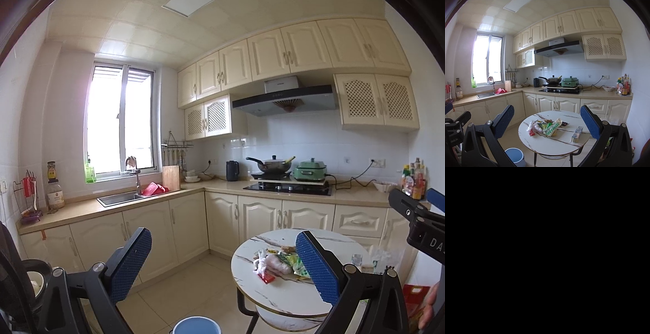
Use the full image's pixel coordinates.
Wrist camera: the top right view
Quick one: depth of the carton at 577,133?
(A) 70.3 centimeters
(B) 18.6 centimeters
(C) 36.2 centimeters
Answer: C
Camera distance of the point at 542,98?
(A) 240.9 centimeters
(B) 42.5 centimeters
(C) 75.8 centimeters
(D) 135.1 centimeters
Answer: D
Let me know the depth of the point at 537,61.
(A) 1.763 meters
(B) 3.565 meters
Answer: A
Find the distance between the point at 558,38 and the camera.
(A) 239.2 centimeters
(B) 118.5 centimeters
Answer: B
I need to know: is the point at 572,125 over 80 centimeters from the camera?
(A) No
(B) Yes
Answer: A
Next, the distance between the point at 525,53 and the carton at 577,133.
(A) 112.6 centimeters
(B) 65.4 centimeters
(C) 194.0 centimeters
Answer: C
